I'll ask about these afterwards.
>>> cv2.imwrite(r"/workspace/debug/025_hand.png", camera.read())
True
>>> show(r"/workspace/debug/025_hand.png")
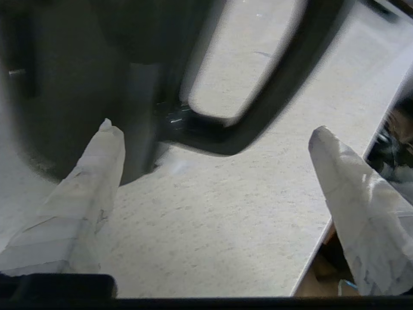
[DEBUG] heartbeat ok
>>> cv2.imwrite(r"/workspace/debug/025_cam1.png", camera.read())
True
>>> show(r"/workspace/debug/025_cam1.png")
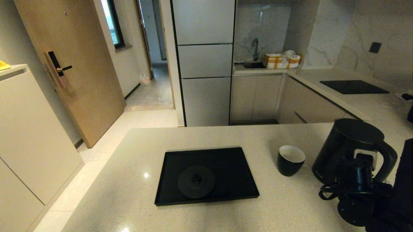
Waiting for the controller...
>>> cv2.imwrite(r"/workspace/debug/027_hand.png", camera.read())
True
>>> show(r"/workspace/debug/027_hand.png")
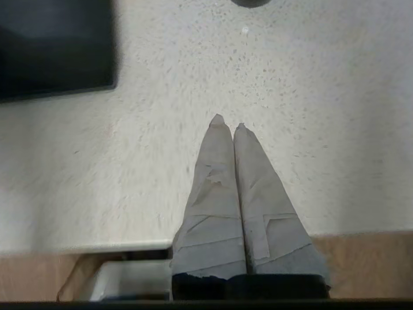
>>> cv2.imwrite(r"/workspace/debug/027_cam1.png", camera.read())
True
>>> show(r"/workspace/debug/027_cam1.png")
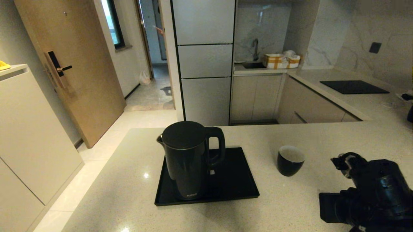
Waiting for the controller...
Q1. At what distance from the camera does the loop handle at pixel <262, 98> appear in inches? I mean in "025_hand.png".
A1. The camera is 5.5 in from the loop handle at pixel <262, 98>.

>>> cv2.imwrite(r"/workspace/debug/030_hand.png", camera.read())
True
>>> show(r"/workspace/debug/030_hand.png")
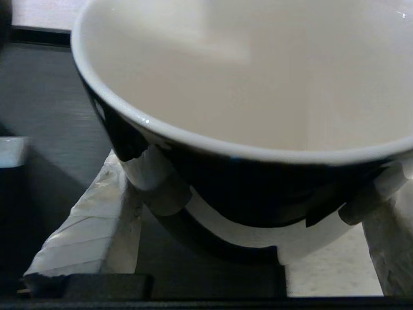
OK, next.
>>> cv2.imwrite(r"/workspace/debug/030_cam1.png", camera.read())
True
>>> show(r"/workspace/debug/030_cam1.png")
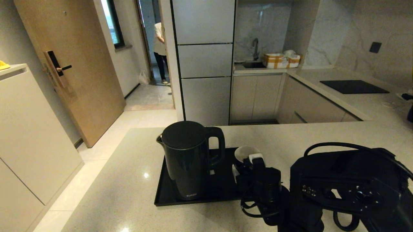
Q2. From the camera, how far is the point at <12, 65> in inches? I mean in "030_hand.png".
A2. Its depth is about 8.3 in.

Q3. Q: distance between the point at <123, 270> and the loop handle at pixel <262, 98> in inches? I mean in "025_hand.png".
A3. My estimate is 5.7 in.

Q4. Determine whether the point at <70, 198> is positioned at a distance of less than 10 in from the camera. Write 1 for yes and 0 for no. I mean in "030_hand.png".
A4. 1

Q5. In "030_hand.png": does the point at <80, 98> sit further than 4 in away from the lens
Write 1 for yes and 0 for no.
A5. 1

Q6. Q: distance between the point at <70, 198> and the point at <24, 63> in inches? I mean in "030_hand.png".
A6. The distance is about 4.7 in.

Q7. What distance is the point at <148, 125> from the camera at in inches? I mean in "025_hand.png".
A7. 6.2 in from the camera.

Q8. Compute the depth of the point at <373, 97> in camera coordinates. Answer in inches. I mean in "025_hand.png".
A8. 18.9 in, roughly.

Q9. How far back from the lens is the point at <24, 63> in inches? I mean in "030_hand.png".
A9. About 8.4 in.

